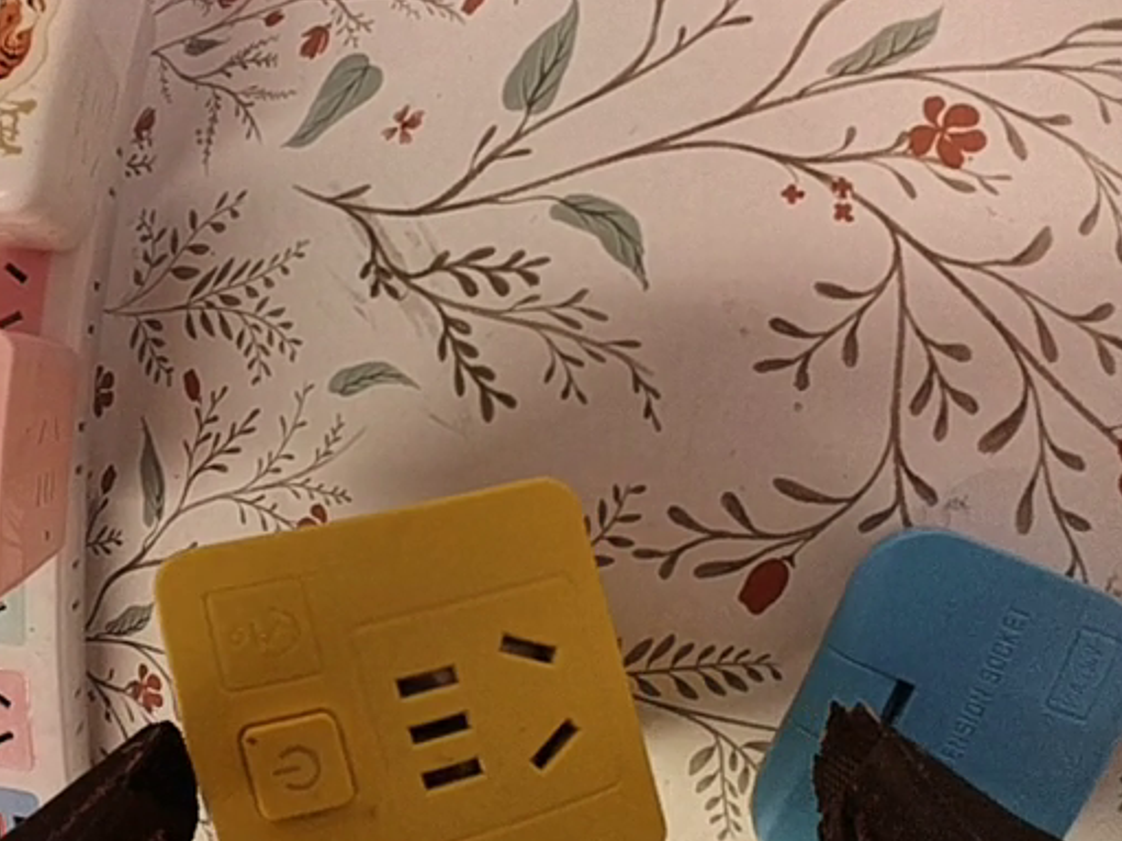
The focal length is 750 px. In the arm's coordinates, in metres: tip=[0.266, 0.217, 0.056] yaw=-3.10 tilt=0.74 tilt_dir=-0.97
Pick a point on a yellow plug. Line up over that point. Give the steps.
Yellow plug: pixel (402, 697)
Spot straight below the gripper: (508, 770)
Gap right in the picture ≈ -0.008 m
Gap up in the picture ≈ 0.013 m
Picture right, in the arm's axes = (cos(yaw), sin(yaw)) = (cos(-3.10), sin(-3.10)) = (-0.999, -0.042)
Picture up, in the arm's axes = (-sin(yaw), cos(yaw)) = (0.042, -0.999)
Move = gap right × picture right + gap up × picture up = -0.008 × (-0.999, -0.042) + 0.013 × (0.042, -0.999) = (0.009, -0.013) m
Goal = tip + move = (0.266, 0.217) + (0.009, -0.013) = (0.275, 0.204) m
Distance to move = √(0.009² + (-0.013)²) = 0.016 m
Lined up to begin with (within 0.02 m)? 0.016 < 0.02, so yes
